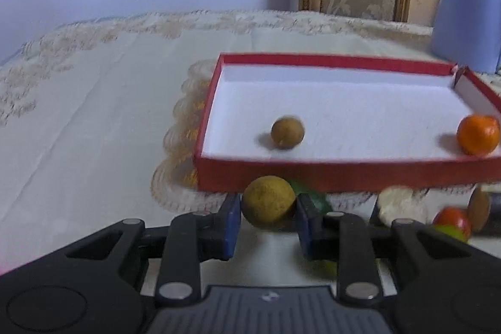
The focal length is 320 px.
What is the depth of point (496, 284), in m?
0.051
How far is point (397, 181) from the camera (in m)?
0.211
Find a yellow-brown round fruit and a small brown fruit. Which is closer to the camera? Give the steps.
Yellow-brown round fruit: at (269, 208), depth ~ 14.5 cm
Small brown fruit: at (287, 131), depth ~ 24.6 cm
Compare the depths: 14.5 < 24.6
Answer: yellow-brown round fruit
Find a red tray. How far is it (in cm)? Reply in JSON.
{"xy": [364, 178], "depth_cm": 20.6}
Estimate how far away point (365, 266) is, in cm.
7.0
